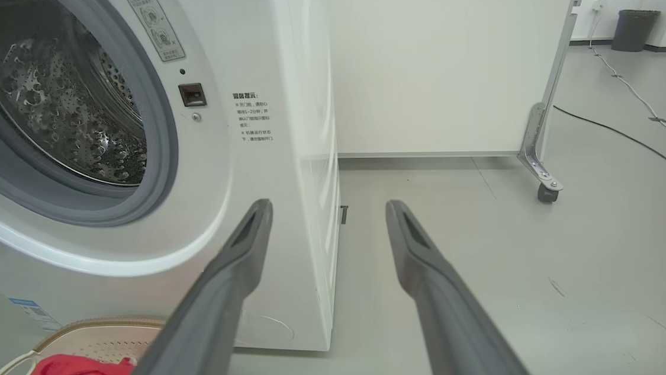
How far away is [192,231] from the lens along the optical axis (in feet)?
1.19

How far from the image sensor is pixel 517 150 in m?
0.94

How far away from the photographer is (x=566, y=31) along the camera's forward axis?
745 mm

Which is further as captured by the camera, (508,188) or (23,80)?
(508,188)

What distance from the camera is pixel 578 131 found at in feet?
4.00

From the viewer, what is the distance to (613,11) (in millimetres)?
2537

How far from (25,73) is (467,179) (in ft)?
3.71

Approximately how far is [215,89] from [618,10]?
3.69 m

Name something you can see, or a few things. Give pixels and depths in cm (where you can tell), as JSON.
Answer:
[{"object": "castor", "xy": [541, 194], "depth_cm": 83.8}, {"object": "dark bin", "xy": [636, 28]}]

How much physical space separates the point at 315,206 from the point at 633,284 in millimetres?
715

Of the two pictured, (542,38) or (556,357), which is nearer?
(556,357)

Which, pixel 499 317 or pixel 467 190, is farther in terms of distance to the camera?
pixel 467 190

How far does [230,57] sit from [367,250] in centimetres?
58.3

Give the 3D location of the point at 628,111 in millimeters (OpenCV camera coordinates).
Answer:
(1355, -348, 1359)

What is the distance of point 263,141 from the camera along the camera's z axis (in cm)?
27.3

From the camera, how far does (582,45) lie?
2.61 m

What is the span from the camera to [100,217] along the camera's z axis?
1.160 ft

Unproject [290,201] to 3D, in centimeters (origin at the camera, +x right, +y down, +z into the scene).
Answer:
(-4.7, 1.5, 30.9)
